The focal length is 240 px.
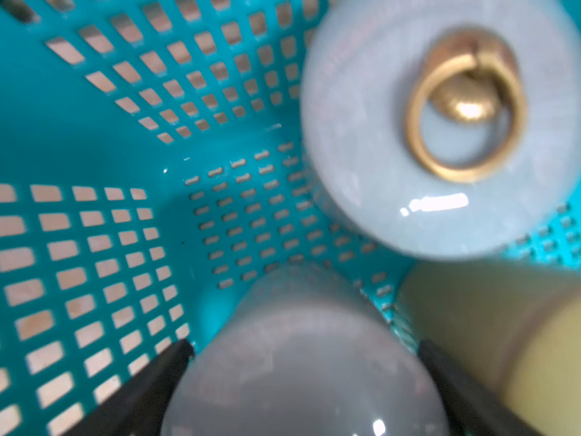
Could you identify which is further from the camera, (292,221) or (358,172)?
(292,221)

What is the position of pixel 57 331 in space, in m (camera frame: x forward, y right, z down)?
(0.085, -0.078, 0.036)

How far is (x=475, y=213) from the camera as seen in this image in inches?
2.37

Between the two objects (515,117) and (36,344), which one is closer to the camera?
(515,117)

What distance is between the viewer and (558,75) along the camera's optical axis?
5.5cm

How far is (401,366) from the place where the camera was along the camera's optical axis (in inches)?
2.45

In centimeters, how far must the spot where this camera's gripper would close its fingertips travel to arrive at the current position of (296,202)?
7.8

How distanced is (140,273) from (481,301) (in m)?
0.148

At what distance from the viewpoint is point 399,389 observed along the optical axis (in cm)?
6.1

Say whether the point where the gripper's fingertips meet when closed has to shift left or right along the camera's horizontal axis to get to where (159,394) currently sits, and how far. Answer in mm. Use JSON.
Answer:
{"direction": "left", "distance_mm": 46}

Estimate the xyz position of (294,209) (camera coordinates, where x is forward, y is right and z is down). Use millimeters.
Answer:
(148, 3, -5)

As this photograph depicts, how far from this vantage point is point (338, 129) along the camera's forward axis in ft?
0.205

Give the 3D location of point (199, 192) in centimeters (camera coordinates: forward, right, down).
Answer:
(14.8, -5.5, -1.4)

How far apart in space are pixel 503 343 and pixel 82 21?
155 millimetres

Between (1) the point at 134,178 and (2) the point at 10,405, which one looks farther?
(1) the point at 134,178

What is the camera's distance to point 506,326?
7.2 cm

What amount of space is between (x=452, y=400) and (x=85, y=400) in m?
0.119

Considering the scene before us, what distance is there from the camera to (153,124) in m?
0.133

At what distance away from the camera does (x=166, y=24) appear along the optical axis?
0.087m

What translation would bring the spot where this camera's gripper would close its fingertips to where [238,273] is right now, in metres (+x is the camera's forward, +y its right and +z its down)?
(0.053, -0.034, -0.018)

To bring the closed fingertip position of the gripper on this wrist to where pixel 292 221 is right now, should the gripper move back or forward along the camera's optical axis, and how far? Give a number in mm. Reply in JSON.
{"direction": "forward", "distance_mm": 52}

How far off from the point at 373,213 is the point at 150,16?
94 mm

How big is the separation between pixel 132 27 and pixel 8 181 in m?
0.064

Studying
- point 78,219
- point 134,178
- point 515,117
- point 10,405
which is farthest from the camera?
point 134,178

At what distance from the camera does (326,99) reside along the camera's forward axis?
6.2 cm

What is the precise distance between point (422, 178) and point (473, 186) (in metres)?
0.012

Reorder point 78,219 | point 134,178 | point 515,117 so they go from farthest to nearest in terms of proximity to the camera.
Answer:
point 134,178, point 78,219, point 515,117
